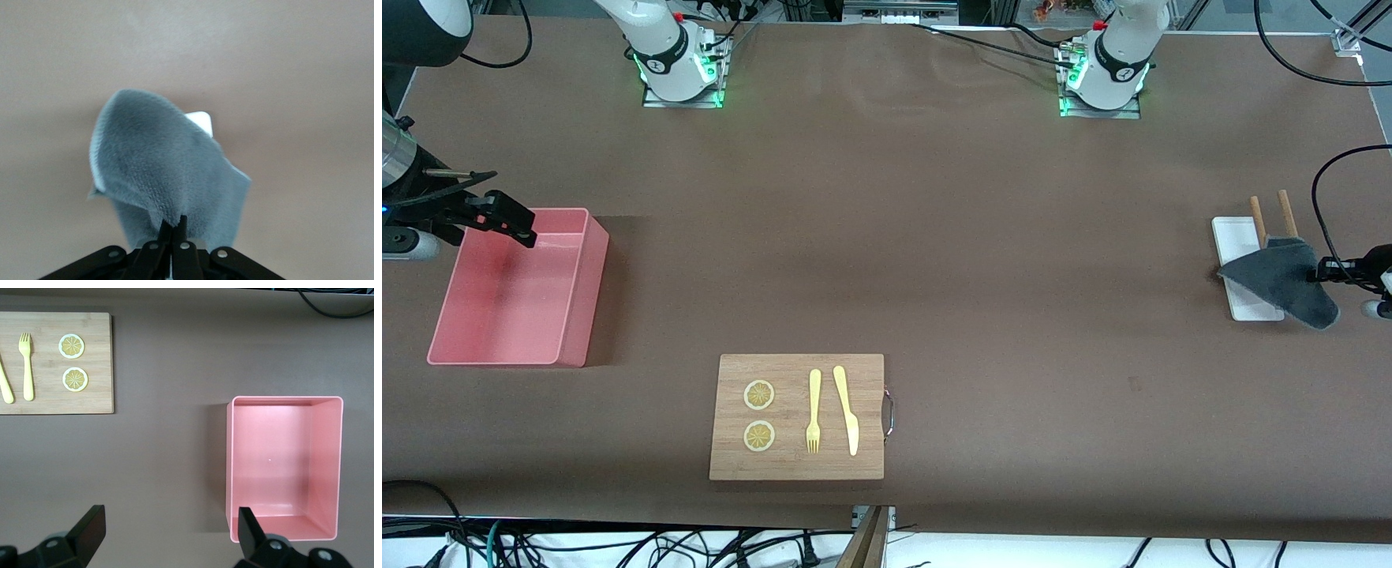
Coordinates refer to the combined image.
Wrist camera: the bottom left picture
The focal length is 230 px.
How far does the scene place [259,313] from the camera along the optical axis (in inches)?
22.31

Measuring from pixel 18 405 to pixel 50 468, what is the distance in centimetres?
17.5

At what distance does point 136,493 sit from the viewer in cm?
58.5

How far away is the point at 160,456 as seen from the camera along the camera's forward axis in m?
0.581

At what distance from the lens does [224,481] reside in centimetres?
58.9

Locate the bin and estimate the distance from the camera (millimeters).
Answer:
(284, 468), 592 millimeters

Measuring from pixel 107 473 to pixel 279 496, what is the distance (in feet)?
1.496

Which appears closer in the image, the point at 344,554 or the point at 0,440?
the point at 0,440

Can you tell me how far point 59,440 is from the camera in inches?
22.50

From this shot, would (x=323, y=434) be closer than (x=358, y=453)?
Yes

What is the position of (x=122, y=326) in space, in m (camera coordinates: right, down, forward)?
(-0.161, -0.251, 0.559)

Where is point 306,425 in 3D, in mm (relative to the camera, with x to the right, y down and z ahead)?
(314, -6, 586)

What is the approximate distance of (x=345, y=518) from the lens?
604mm

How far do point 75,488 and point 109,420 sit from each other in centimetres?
19.6

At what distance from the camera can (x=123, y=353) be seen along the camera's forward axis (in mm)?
563

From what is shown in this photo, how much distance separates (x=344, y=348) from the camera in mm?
578

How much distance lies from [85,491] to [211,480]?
1.063ft
